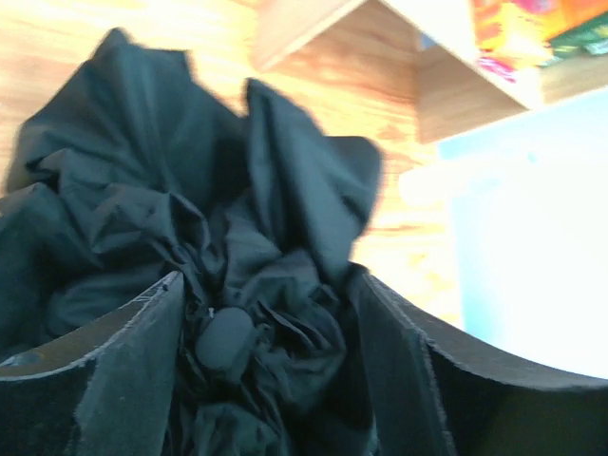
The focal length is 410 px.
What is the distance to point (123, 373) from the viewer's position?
0.268ft

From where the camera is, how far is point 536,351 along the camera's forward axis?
782 millimetres

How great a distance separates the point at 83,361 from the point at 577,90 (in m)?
0.738

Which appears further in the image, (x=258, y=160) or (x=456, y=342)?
(x=258, y=160)

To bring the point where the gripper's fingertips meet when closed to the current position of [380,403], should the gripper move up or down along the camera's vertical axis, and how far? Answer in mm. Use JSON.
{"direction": "down", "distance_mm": 32}

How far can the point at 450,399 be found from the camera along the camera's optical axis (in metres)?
0.074

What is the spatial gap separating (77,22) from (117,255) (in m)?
0.352

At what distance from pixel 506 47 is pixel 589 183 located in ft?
1.035

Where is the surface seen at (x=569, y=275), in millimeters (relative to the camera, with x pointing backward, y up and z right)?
(-732, -83, 455)

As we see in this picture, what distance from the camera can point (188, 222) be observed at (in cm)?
20.5

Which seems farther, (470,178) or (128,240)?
(470,178)

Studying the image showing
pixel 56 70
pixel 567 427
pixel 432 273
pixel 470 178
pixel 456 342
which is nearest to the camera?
pixel 567 427

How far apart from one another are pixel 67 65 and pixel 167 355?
0.410 metres

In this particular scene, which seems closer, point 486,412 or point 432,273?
point 486,412

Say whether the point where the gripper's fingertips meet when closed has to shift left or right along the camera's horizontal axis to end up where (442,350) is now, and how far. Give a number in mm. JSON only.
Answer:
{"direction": "right", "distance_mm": 39}

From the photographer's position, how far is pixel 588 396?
0.045m

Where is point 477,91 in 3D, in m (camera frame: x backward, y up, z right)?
(-0.739, 0.239, 0.302)

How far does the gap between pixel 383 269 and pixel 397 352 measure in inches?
23.81

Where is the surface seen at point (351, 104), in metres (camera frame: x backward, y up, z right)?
(-0.697, 0.208, 0.079)

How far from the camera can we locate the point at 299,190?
213 millimetres

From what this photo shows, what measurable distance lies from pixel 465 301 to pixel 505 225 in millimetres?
173

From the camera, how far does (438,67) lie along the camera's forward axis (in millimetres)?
812

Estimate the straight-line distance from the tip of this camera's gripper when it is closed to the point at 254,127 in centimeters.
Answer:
9.7

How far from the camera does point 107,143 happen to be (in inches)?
8.66

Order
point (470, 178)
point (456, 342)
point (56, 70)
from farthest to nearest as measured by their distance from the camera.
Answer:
point (470, 178)
point (56, 70)
point (456, 342)

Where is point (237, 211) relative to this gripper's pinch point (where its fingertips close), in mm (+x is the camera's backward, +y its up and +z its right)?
(-71, 28, -25)

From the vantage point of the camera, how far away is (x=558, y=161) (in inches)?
28.83
